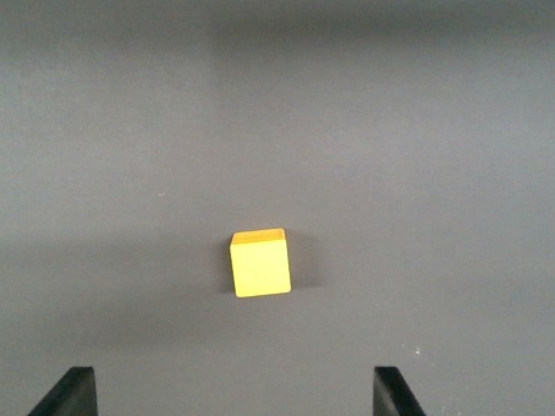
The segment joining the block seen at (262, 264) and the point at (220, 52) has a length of 0.201 m.
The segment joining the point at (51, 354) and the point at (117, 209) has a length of 0.175 m.
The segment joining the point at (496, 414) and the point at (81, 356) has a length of 0.449 m.
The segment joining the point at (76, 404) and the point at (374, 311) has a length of 0.391 m.
